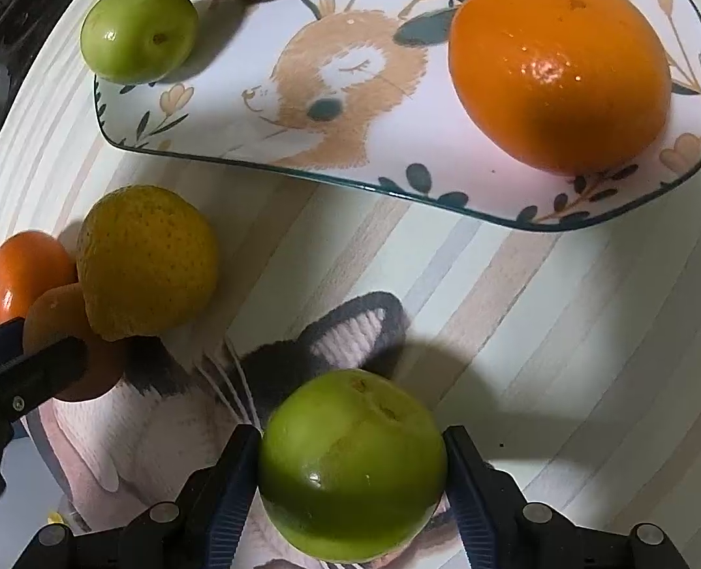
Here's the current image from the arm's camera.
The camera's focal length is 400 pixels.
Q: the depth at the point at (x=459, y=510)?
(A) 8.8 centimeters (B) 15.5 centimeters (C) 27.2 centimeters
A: (A) 8.8 centimeters
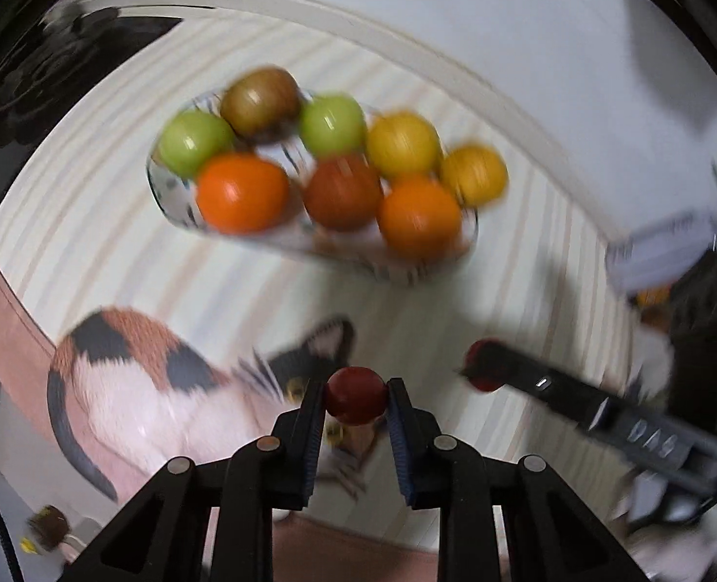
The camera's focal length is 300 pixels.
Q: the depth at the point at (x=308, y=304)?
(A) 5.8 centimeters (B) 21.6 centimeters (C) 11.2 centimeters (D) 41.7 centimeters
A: (B) 21.6 centimeters
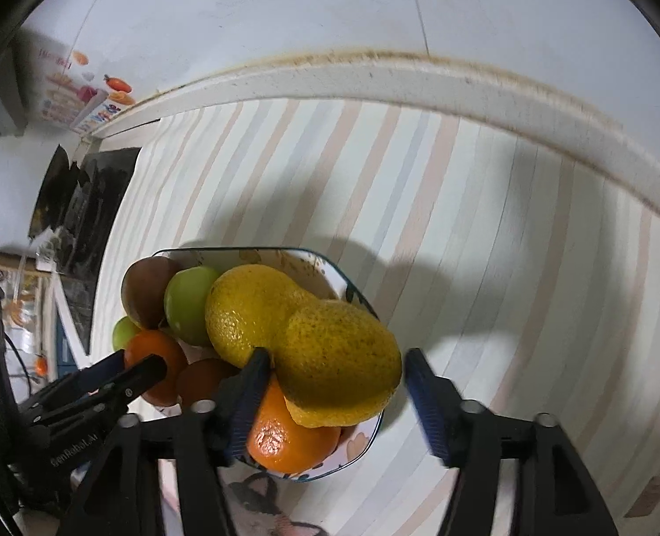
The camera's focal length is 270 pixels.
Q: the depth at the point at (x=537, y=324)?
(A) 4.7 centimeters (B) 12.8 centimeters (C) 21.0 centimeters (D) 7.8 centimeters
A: (B) 12.8 centimeters
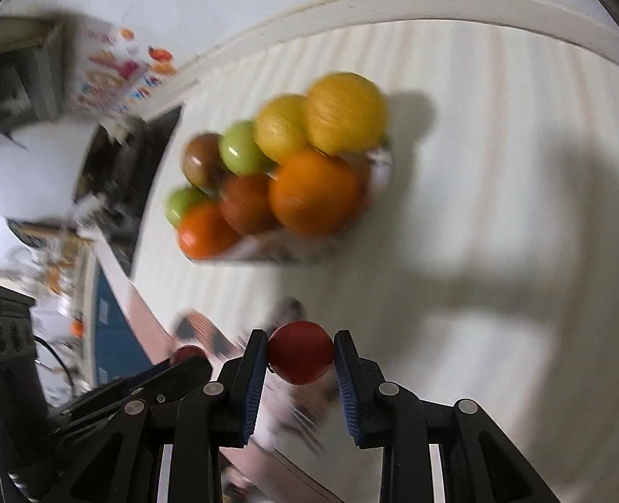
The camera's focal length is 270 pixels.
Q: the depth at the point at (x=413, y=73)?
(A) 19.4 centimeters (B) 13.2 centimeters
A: (A) 19.4 centimeters
